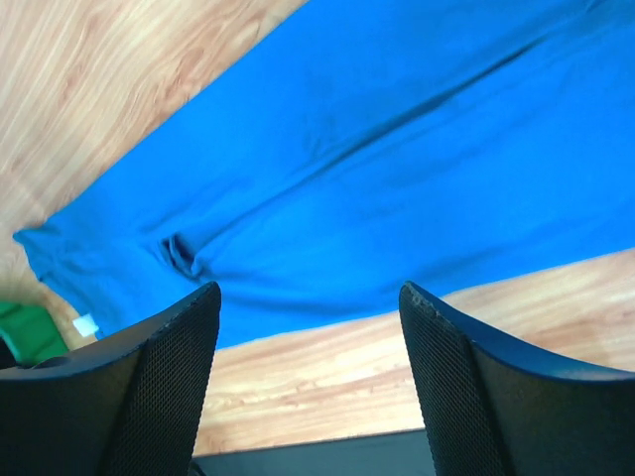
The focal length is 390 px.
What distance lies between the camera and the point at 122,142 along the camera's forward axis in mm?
347

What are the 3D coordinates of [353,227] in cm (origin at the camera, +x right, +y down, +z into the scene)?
(3.1, -0.7, 29.3)

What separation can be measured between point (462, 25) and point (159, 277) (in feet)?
1.128

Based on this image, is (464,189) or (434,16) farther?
(464,189)

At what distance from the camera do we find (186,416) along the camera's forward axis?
0.353ft

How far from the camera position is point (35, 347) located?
1.707ft

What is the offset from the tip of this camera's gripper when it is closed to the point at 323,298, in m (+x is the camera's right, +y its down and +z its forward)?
(0.010, 0.034, 0.184)

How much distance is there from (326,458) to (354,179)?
33.6 centimetres

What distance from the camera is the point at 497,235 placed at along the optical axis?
0.836 ft

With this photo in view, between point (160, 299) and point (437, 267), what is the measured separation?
0.294 meters

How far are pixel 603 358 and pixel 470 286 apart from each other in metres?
0.102

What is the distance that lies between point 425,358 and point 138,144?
0.312 metres

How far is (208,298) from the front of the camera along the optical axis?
13.0 cm

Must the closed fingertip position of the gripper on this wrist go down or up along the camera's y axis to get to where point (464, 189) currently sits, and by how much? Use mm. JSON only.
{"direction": "up", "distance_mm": 51}

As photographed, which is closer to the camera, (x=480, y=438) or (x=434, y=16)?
(x=480, y=438)

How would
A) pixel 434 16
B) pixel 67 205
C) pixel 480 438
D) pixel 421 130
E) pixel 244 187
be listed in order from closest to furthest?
1. pixel 480 438
2. pixel 434 16
3. pixel 421 130
4. pixel 244 187
5. pixel 67 205

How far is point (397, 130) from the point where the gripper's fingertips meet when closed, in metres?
0.145

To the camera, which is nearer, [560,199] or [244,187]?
[560,199]

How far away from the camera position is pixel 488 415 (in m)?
0.075

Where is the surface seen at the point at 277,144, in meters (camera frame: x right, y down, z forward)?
(-0.027, -0.069, 0.287)

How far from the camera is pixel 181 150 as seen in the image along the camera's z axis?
32.1 cm

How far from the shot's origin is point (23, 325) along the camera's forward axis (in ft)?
1.678

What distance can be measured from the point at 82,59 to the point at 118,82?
40 millimetres

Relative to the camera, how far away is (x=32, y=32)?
13.08 inches

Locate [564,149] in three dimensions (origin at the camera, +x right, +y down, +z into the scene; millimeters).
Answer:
(145, -50, 219)

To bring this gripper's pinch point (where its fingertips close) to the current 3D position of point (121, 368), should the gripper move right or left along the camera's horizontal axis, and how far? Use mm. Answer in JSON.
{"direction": "left", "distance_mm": 36}

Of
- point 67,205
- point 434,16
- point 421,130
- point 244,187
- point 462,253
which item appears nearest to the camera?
point 434,16
